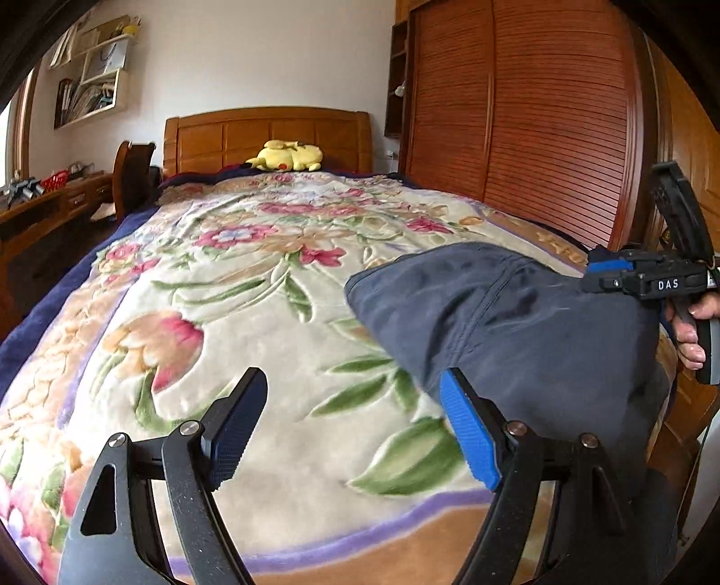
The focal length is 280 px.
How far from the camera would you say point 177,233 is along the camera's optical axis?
2.132 feet

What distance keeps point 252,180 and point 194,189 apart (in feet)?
1.05

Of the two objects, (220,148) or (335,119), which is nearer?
(220,148)

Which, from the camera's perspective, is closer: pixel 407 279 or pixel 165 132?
pixel 407 279

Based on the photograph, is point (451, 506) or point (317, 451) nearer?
point (451, 506)

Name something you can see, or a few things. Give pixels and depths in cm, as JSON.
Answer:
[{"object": "slatted wooden wardrobe", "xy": [540, 117], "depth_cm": 72.2}, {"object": "floral bedspread", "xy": [252, 288], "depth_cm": 40.4}, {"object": "yellow plush toy", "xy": [288, 155], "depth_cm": 145.0}, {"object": "wooden headboard", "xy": [269, 131], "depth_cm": 151.2}]

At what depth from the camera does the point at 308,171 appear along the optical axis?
1.51 meters

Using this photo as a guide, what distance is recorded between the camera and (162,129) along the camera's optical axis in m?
1.26

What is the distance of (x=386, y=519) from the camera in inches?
5.64

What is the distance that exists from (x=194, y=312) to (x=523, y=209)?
1.18m

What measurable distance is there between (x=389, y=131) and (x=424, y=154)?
58.6 cm

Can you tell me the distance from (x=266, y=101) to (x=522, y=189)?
5.455 feet

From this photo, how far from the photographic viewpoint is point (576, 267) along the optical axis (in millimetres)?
560

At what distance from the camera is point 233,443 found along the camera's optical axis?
0.07m

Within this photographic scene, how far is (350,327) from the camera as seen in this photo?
13.32 inches

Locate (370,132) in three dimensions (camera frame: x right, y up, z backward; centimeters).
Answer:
(12.8, 125.5, -177.1)

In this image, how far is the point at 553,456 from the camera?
5.7 centimetres

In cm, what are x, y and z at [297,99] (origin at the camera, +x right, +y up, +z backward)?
(-38.7, 141.6, -153.0)
